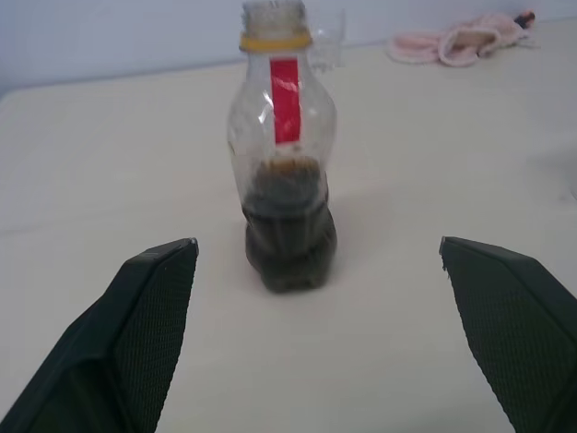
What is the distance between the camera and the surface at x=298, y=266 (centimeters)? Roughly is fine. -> 22 centimeters from the camera.
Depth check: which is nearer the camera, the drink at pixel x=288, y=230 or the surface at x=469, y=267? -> The surface at x=469, y=267.
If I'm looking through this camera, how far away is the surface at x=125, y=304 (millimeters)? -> Estimated at 65 millimeters.
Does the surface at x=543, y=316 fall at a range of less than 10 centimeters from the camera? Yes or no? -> Yes.
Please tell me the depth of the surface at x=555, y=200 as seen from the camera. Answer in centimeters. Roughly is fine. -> Around 28 centimeters.
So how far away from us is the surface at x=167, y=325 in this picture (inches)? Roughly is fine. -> Somewhere near 3 inches.
